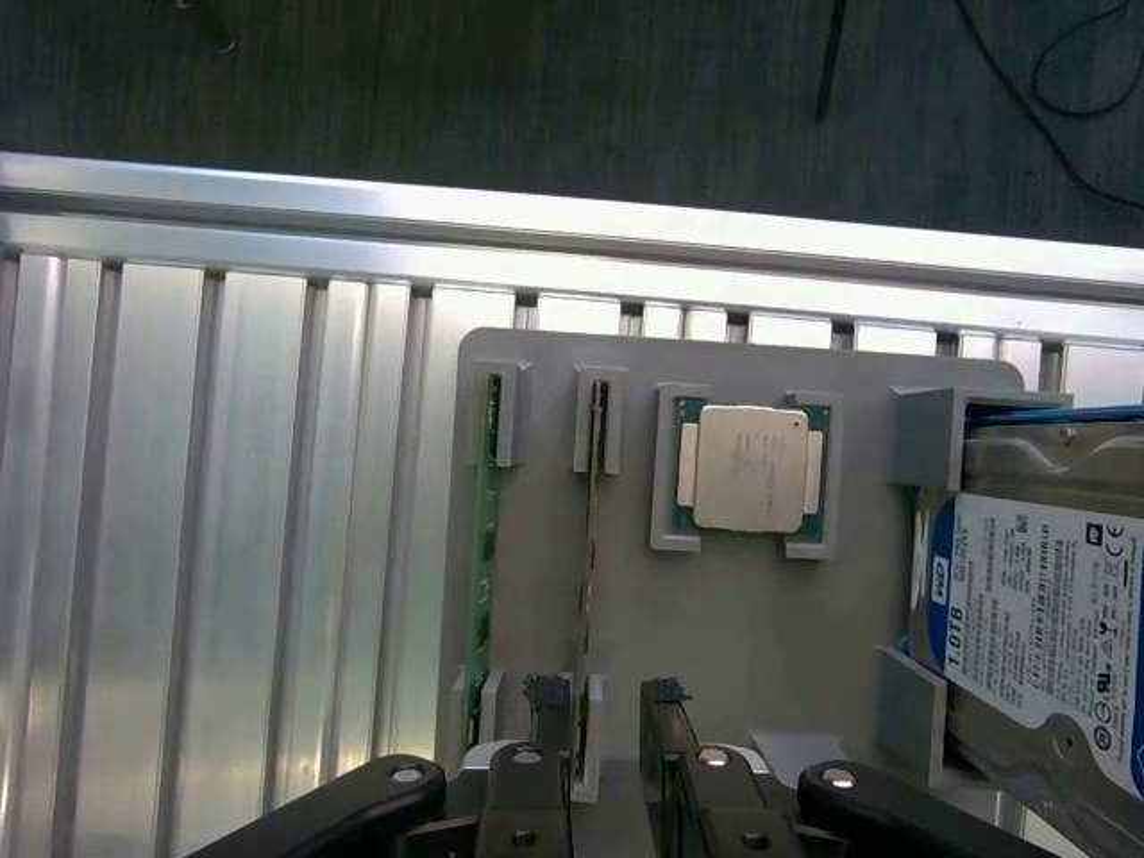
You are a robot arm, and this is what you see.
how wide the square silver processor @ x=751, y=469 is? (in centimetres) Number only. 3.8
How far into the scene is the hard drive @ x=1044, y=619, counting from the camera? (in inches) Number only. 7.1
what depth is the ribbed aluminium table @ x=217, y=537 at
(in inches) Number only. 10.4
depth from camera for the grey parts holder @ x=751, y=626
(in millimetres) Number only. 256
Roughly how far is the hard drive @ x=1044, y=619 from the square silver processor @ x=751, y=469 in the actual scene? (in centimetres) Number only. 9.4
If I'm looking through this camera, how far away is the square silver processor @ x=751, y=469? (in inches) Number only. 9.6
